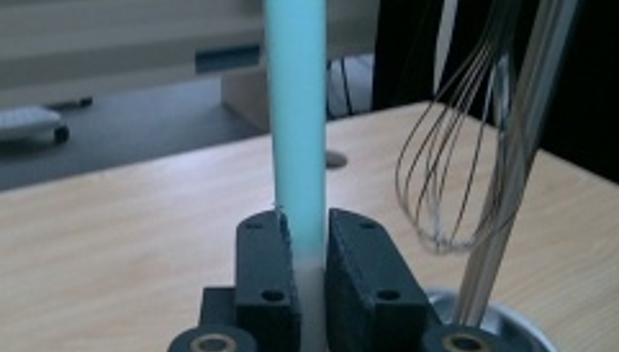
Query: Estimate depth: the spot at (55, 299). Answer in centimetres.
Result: 40.3 centimetres
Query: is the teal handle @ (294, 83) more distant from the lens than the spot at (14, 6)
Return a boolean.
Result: false
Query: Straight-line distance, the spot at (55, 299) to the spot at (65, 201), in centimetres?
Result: 14.8 centimetres
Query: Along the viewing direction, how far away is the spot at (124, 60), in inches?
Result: 58.7 inches
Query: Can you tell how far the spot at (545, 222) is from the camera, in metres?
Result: 0.565 metres
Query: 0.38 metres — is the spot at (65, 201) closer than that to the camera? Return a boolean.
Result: false
